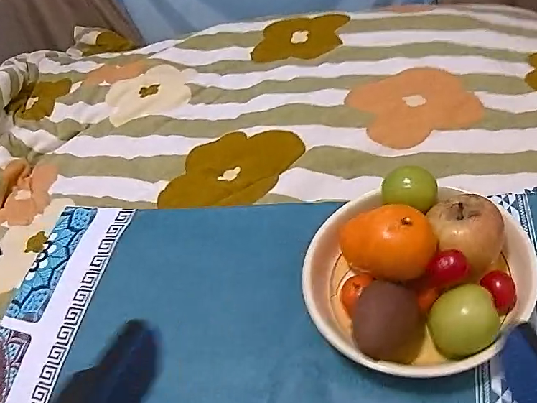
(1) Considering the location of the orange located at (x=390, y=241), what displacement along the camera's left/right, up/down and forward/back would the bowl located at (x=326, y=271) need to reach it? Use mm. Count right and up and forward as positive.
Solution: +46, +32, -73
(2) Which way must the green apple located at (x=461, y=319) move to be centred horizontally in the photo, right or left?
Solution: left
(3) Robot gripper fingers open to 40 mm: is the orange located at (x=390, y=241) too wide to fit between them? Yes or no?
Solution: Yes.
(4) Relative to the photo, should the green apple be pushed down or up so it arrives at the orange located at (x=390, y=241)?
Solution: up
